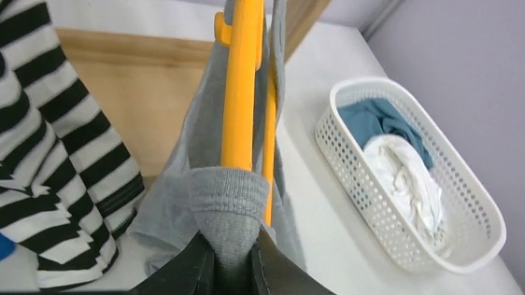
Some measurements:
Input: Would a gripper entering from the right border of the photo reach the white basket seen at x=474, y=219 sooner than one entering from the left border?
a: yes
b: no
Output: a: yes
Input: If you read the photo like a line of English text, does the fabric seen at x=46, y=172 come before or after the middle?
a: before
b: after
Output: a: before
